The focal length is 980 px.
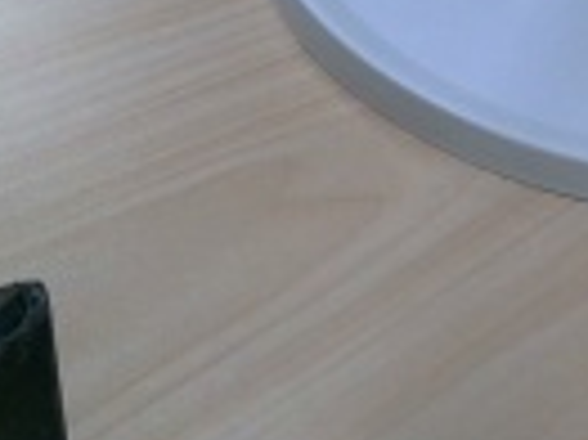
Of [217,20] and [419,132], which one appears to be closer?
[419,132]

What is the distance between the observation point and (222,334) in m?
0.20

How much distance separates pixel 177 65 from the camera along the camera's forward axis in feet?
0.84

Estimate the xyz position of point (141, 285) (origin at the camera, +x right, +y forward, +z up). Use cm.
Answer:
(-3.1, 20.6, -1.4)

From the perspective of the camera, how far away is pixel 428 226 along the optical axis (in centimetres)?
22.3

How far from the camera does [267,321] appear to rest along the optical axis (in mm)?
202

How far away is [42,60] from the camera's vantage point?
25.2 centimetres

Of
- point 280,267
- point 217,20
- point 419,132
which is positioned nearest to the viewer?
point 280,267

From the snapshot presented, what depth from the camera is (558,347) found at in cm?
20.1

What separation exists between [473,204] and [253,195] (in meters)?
0.05

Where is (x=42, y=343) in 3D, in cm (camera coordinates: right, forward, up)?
(-2.1, 8.6, -1.1)

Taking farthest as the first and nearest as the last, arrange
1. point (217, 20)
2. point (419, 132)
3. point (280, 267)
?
point (217, 20)
point (419, 132)
point (280, 267)

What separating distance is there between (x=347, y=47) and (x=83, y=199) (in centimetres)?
7.6

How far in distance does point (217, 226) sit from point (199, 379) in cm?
4.0

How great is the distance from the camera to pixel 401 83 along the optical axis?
9.42 inches

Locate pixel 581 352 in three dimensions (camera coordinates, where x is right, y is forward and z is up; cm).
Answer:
(6.1, 20.1, -2.8)

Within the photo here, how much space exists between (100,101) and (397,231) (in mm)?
79

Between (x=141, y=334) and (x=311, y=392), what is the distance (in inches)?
1.42

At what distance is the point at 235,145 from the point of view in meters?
0.24

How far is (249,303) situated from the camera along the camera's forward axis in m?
0.20

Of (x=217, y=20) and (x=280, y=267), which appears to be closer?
(x=280, y=267)

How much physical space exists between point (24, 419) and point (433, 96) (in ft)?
0.56
